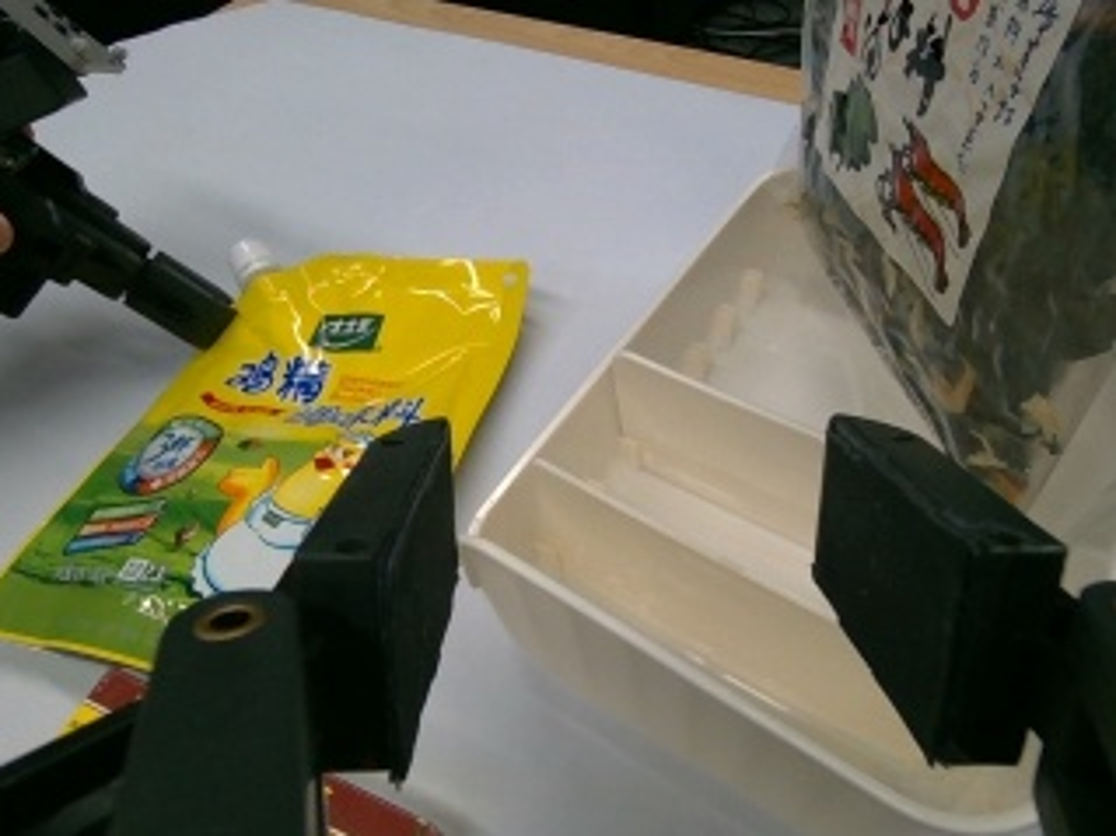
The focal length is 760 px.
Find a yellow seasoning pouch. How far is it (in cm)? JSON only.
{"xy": [365, 344], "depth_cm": 33.3}
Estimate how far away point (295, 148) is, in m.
0.459
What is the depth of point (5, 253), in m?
0.281
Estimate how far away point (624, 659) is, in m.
0.165
